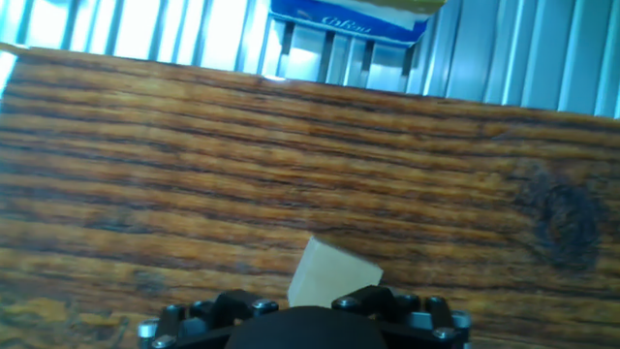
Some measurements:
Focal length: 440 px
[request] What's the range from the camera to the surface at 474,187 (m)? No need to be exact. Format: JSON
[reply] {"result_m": 0.43}
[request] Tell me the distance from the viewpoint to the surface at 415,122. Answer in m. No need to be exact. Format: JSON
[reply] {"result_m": 0.43}
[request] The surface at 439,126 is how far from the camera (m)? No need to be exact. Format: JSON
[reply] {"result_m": 0.43}
